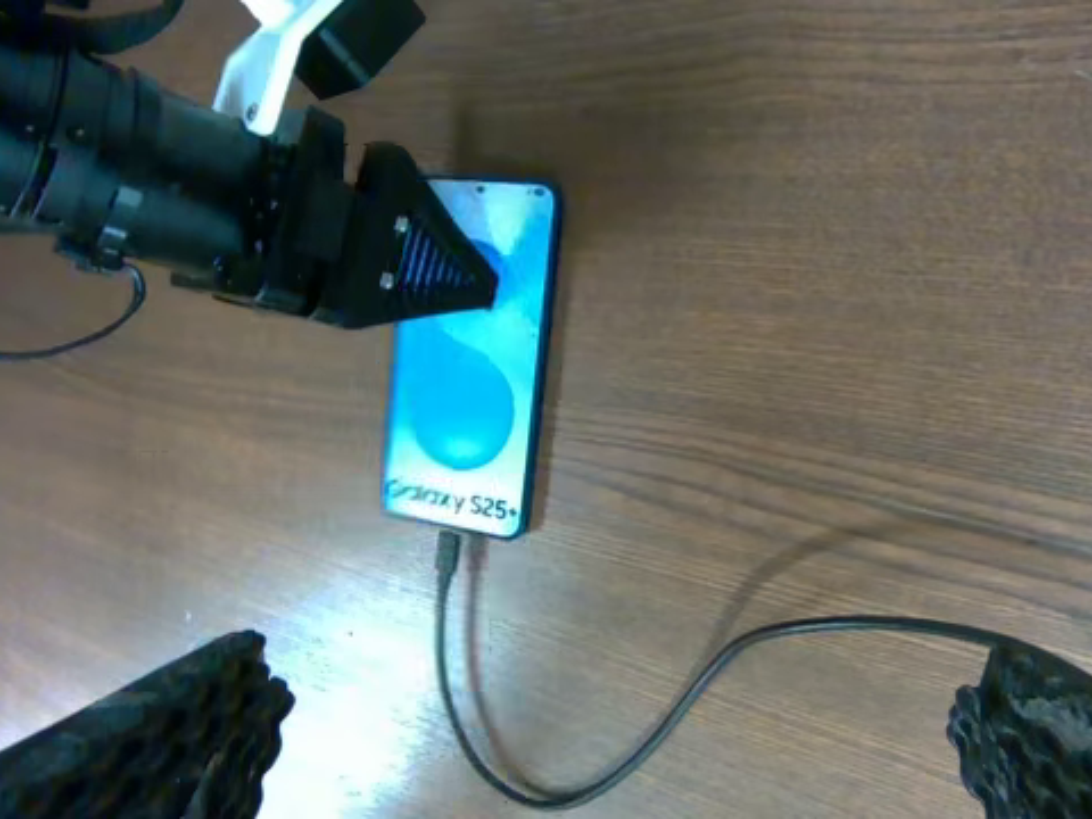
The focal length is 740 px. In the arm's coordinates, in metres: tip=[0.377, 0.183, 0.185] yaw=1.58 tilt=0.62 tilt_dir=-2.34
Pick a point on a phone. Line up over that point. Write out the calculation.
Phone: pixel (465, 401)
Where the gripper would land: (872, 503)
Error right in the picture ≈ -0.181 m
Error up in the picture ≈ 0.036 m
Picture right, in the arm's axes = (cos(yaw), sin(yaw)) = (cos(1.58), sin(1.58)) = (-0.009, 1.000)
Picture up, in the arm's axes = (-sin(yaw), cos(yaw)) = (-1.000, -0.009)
Move = error right * picture right + error up * picture up = -0.181 * (-0.009, 1.000) + 0.036 * (-1.000, -0.009) = (-0.034, -0.181) m
Target = tip + move = (0.377, 0.183) + (-0.034, -0.181) = (0.343, 0.002) m
Length of the move = sqrt((-0.034)^2 + (-0.181)^2) = 0.184 m
Lined up to begin with (within 0.02 m)? 0.184 >= 0.02, so no
